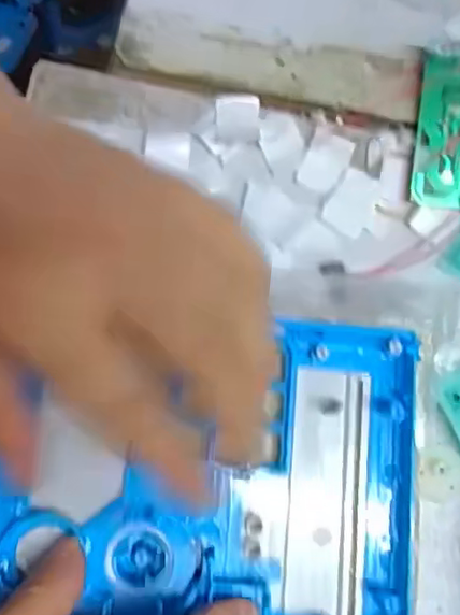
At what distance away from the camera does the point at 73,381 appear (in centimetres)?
19.2

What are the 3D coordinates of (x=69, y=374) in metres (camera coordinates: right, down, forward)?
(-0.045, 0.019, 0.191)

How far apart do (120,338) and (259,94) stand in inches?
6.60

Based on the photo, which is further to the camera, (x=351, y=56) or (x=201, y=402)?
(x=351, y=56)

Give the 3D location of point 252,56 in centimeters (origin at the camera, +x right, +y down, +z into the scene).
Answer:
(1.0, -11.8, 30.9)

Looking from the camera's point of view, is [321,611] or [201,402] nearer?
[201,402]

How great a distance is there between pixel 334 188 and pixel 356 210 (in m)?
0.014

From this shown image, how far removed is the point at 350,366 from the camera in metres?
0.266

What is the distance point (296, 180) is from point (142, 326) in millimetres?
146

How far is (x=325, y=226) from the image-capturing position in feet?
1.009

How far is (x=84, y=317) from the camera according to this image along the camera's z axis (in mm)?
185

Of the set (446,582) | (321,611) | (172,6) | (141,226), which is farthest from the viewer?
(172,6)

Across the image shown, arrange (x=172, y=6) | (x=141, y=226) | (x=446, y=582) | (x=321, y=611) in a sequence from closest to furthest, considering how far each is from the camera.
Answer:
(x=141, y=226) < (x=321, y=611) < (x=446, y=582) < (x=172, y=6)

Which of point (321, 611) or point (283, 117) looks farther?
point (283, 117)

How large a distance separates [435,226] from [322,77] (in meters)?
0.086

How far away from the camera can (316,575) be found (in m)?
0.257

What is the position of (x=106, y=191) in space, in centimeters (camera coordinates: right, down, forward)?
(-3.6, -3.4, 19.7)

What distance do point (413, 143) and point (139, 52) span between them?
13.3cm

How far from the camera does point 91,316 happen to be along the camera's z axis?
0.609ft

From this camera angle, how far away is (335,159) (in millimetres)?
309

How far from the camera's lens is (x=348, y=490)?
0.264m

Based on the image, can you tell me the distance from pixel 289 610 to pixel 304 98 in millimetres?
215

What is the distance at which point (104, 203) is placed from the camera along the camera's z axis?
0.194m
